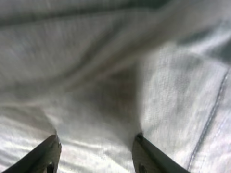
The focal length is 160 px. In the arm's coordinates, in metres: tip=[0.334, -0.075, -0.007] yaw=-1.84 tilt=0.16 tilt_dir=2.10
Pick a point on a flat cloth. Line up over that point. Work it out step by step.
Flat cloth: at (88, 86)
Where the gripper would land: (96, 138)
Offset right in the image ~ -0.004 m
Offset up in the image ~ 0.037 m
Image right, in the arm's axes = (cos(yaw), sin(yaw)) = (cos(-1.84), sin(-1.84)) = (-0.266, -0.964)
Image up, in the arm's axes = (-sin(yaw), cos(yaw)) = (0.964, -0.266)
Move = offset right * image right + offset up * image up = -0.004 * (-0.266, -0.964) + 0.037 * (0.964, -0.266) = (0.037, -0.006) m
New position = tip + move = (0.334, -0.075) + (0.037, -0.006) = (0.371, -0.081) m
Distance to move = sqrt(0.037**2 + (-0.006)**2) = 0.037 m
Already lined up (within 0.02 m)? 0.037 >= 0.02, so no
